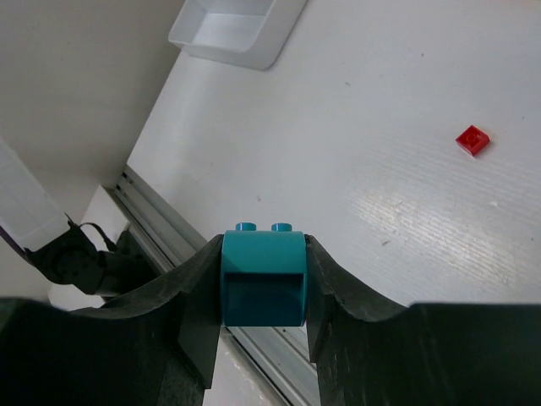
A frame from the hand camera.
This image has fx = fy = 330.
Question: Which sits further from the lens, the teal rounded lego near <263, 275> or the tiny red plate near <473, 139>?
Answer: The tiny red plate

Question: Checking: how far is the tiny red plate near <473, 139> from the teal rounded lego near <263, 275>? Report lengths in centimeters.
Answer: 21.1 centimeters

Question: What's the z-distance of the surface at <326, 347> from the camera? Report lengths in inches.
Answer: 2.8 inches

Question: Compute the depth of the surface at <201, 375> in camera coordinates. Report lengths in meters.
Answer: 0.095 meters

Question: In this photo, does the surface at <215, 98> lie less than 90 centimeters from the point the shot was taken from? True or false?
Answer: True

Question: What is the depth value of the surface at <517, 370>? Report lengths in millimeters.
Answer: 30 millimeters

